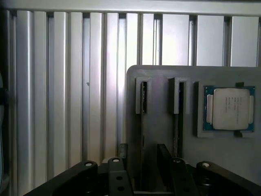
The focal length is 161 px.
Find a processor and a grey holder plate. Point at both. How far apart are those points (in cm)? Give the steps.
Processor: pixel (228, 108), depth ≈ 16.1 cm
Grey holder plate: pixel (161, 106), depth ≈ 17.4 cm
Offset across the image ≈ 6.6 cm
Depth offset = 17.4 − 16.1 = 1.3 cm
Total distance = √(offset across the image² + depth offset²) = √(6.6² + 1.3²) = 6.7 cm
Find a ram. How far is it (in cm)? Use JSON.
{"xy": [143, 98], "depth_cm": 15.4}
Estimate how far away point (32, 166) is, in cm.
18.0
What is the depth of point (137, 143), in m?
0.176
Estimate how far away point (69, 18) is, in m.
0.176
